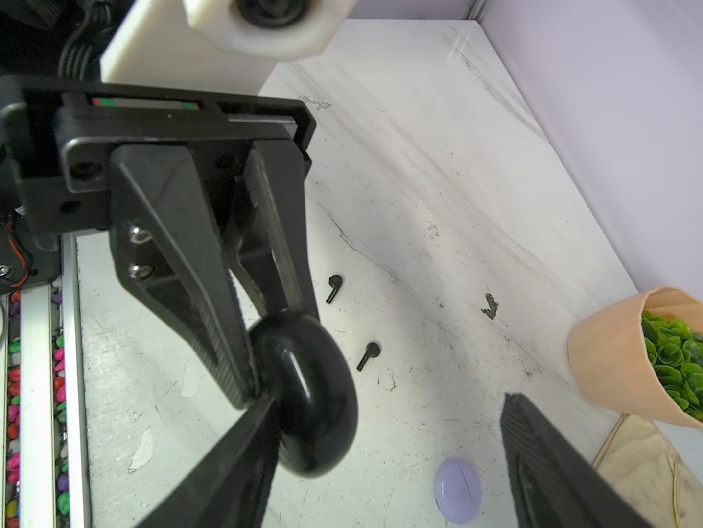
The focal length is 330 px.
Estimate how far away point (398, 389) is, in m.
0.37
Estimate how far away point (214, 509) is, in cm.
6.2
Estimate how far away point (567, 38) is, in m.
0.59
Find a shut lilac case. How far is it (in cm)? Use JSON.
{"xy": [457, 489], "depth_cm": 32.7}
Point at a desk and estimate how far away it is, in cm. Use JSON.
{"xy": [432, 142], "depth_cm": 53.6}
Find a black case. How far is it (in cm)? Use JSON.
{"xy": [310, 393], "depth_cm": 9.2}
